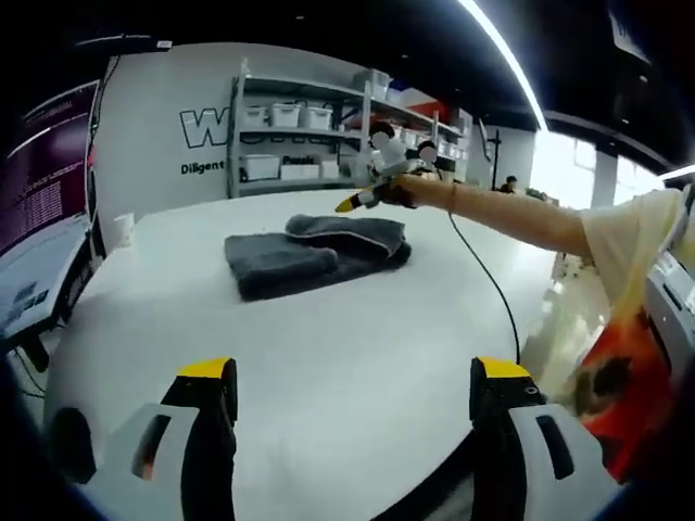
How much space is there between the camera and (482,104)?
147.32 inches

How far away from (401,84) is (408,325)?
14.823ft

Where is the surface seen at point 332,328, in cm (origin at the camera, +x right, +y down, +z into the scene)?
(-2.3, 8.0, 26.1)

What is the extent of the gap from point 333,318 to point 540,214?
0.38 m

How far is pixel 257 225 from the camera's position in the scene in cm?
60.7

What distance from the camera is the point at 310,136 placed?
2.68m

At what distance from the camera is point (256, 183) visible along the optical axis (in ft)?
6.88

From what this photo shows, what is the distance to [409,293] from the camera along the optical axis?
1.122 feet

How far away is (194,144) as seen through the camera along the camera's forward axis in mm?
1877

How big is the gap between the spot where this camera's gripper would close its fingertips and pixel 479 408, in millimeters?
78

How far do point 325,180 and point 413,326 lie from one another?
254.1cm

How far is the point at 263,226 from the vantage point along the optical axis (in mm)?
602

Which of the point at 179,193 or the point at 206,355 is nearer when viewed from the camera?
the point at 206,355

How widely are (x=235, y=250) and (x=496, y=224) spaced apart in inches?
19.61

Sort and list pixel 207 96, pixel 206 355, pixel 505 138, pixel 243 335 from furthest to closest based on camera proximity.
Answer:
pixel 505 138 → pixel 207 96 → pixel 243 335 → pixel 206 355

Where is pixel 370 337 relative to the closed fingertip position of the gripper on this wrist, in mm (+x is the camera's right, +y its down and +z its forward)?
(24, 38, 129)

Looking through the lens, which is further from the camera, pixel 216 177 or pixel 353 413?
pixel 216 177

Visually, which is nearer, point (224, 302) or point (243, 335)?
point (243, 335)

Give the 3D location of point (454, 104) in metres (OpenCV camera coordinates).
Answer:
(2.305, -3.495, 3.944)

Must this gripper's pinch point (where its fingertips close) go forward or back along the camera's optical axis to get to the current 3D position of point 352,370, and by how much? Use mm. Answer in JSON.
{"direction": "forward", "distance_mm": 82}

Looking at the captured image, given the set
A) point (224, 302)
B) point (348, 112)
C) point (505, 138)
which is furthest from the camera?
point (505, 138)

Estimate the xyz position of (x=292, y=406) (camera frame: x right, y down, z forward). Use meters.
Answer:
(-0.050, 0.124, 0.162)

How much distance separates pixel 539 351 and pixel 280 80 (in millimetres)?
2610

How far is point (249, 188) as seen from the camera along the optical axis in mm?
2064

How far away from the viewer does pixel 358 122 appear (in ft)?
9.62

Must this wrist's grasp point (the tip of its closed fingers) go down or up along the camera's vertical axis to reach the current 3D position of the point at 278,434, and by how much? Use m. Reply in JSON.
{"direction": "down", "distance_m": 0.086}

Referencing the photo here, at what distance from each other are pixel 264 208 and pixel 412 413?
2.644ft
